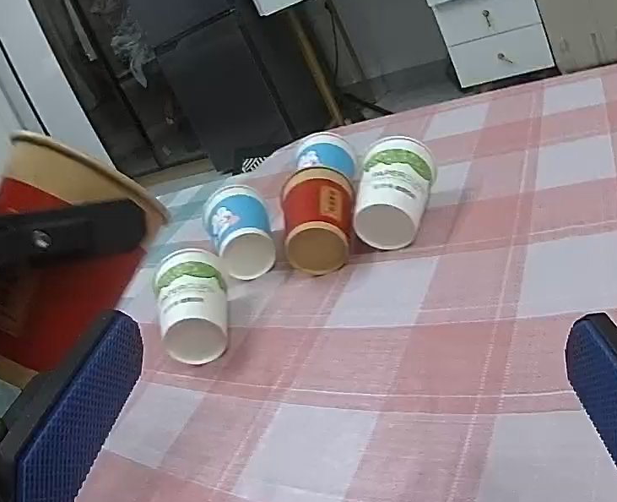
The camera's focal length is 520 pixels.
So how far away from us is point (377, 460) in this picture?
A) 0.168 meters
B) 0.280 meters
B) 0.280 meters
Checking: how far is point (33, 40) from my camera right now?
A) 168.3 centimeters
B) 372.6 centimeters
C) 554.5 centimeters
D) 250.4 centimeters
D) 250.4 centimeters
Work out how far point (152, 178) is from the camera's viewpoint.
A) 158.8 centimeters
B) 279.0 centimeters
B) 279.0 centimeters
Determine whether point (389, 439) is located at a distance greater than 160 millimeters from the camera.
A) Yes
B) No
A) Yes
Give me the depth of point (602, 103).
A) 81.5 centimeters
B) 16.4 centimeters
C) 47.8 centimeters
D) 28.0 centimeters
C) 47.8 centimeters
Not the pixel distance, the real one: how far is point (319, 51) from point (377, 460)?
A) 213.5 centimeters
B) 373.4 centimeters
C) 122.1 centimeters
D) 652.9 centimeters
A) 213.5 centimeters
